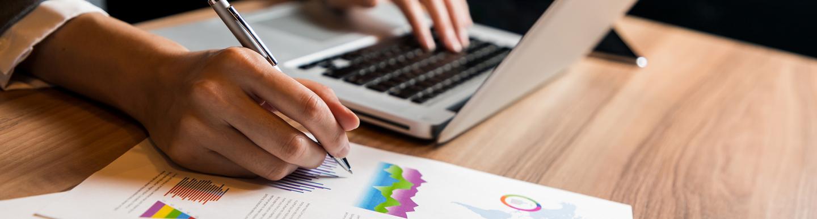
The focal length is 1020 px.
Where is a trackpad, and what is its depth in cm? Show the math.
Position in the image: (303, 28)
Endpoints: (256, 22), (349, 33)
Apparent size = √((349 − 256)² + (33 − 22)²) = 94 px
Real size ≈ 9.0 cm
Depth = focal length × real size / apparent size = 1020 × 9.0 / 94 = 97.7 cm
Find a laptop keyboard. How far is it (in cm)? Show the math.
Position in the image: (412, 67)
Endpoints: (300, 67), (504, 57)
Apparent size = √((504 − 300)² + (67 − 57)²) = 204 px
Real size ≈ 17.5 cm
Depth = focal length × real size / apparent size = 1020 × 17.5 / 204 = 87.5 cm
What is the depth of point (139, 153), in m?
0.674
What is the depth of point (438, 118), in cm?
74.2
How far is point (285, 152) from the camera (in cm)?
62.9
